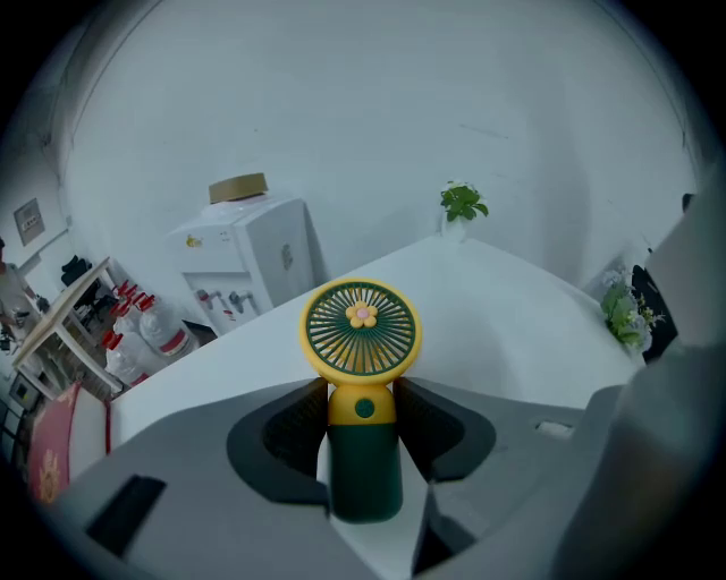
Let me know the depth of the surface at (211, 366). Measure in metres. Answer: Around 0.162 metres
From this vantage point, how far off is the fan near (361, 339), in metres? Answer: Around 0.100 metres
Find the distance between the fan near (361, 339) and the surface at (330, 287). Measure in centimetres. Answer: Around 3.9 centimetres
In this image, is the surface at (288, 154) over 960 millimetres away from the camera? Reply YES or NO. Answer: NO
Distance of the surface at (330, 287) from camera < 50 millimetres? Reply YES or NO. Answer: NO
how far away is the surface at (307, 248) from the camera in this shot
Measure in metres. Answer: Around 0.572 metres
